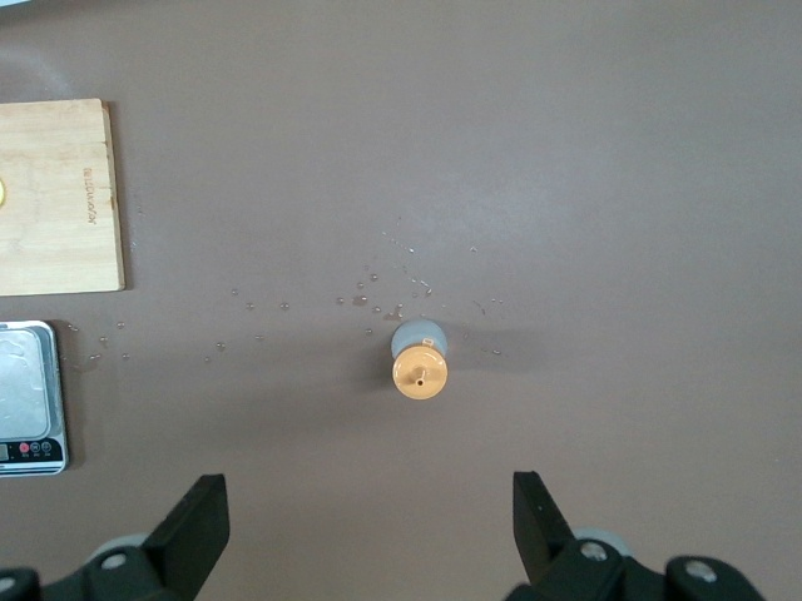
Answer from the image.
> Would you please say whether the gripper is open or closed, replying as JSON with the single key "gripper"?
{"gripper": "open"}
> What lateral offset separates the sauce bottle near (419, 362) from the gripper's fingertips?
right by 0.028 meters
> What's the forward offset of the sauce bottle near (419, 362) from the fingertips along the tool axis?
0.300 meters
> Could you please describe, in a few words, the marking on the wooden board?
Small printed brown lettering
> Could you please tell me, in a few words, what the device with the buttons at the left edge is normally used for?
Weighing things
